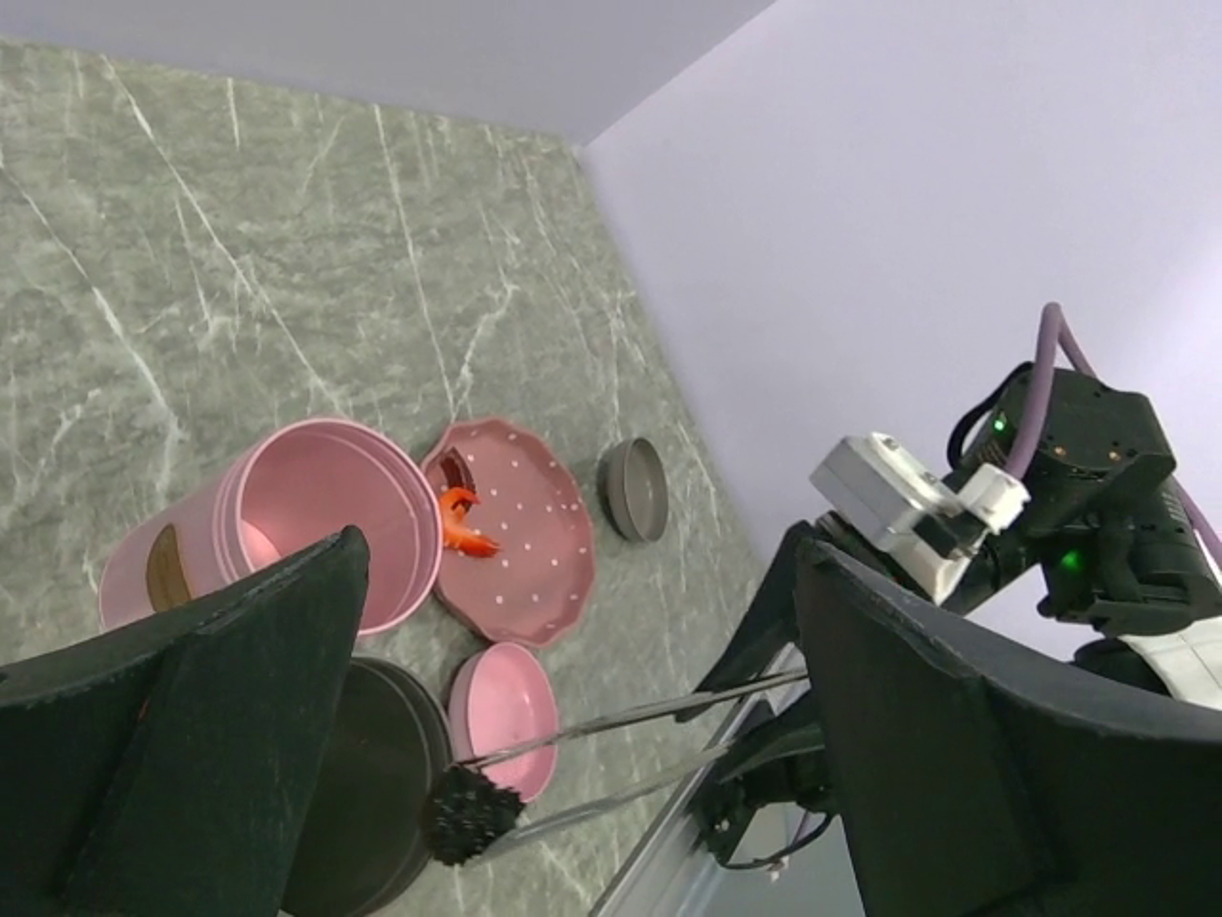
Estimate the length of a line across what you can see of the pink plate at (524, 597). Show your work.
Actual span ≈ 19.3 cm
Edge pixels: (499, 419), (524, 645)
Span in pixels = √((524 - 499)² + (645 - 419)²) = 227 px
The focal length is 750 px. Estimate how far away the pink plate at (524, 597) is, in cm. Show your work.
Depth = focal length · actual span / span in pixels = 750 · 19.3 / 227 = 63.8 cm
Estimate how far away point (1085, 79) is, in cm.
73.3
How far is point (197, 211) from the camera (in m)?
0.512
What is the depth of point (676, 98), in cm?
93.4
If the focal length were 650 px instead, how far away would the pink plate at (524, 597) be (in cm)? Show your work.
Depth = focal length · actual span / span in pixels = 650 · 19.3 / 227 = 55.3 cm
